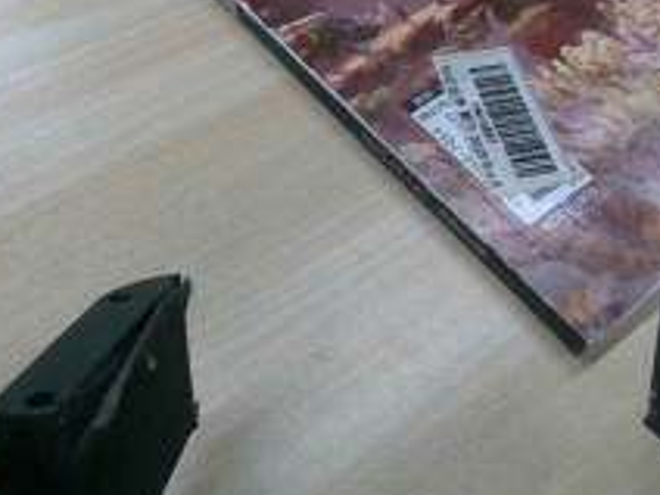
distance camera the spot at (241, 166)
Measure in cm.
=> approx. 14.9 centimetres
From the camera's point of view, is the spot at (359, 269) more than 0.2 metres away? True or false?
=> false
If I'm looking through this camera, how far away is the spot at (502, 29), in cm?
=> approx. 16.3 centimetres
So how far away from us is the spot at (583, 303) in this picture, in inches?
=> approx. 5.0 inches
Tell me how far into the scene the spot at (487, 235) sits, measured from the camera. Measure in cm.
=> approx. 13.6 centimetres
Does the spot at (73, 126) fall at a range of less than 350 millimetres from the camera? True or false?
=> true
